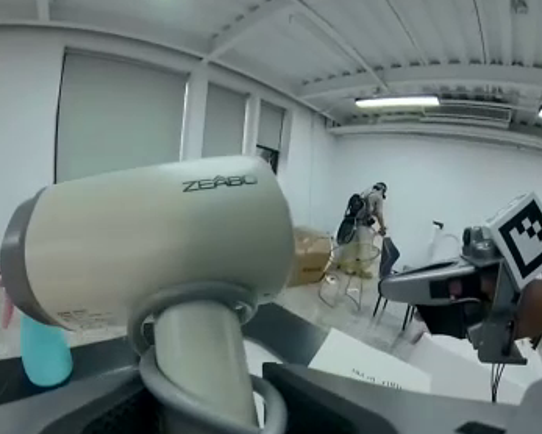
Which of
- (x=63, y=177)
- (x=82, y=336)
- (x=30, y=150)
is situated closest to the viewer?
(x=82, y=336)

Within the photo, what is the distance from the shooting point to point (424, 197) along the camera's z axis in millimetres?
3847

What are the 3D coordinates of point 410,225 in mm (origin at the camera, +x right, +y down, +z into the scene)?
(2400, 92, 4002)

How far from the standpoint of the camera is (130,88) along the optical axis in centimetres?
229.3

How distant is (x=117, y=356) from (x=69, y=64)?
3.015 m

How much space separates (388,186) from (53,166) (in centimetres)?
494.7

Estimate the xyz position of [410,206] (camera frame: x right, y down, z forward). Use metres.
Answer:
(2.395, -0.221, 4.017)

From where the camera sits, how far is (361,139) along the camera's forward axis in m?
4.636

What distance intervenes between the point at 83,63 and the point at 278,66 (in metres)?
2.473

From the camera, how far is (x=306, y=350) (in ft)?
1.592

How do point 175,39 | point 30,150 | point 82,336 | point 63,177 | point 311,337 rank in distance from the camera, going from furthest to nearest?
1. point 175,39
2. point 63,177
3. point 30,150
4. point 82,336
5. point 311,337

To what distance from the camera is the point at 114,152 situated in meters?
2.267

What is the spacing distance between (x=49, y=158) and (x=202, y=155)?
1861 mm

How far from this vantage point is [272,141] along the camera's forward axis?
4.027 m

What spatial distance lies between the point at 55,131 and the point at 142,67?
1.289m

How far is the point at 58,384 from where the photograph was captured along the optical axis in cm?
21.0

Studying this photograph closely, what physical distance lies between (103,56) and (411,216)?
4939 millimetres

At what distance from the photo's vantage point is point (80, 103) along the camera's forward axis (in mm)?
1917

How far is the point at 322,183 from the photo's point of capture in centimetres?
487.0

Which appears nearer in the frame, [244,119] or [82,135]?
[82,135]

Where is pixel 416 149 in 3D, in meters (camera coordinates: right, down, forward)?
(2.493, -1.184, 3.934)

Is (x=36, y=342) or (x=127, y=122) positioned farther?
(x=127, y=122)

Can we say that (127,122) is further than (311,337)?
Yes
